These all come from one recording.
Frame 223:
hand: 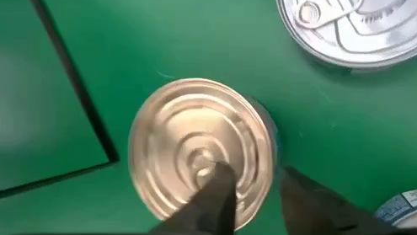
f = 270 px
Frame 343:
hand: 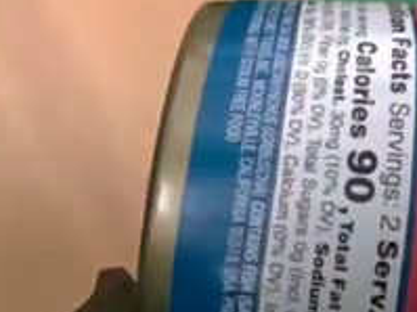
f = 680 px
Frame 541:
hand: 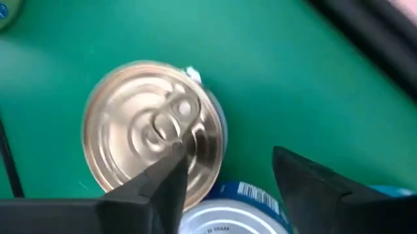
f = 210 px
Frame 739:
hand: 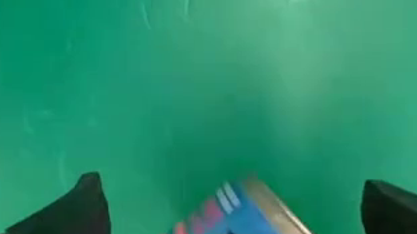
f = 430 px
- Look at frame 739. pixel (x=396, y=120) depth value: 0.168 m
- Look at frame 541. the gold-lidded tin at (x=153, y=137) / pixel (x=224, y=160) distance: 0.058 m
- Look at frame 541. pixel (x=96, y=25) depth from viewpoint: 0.171 m
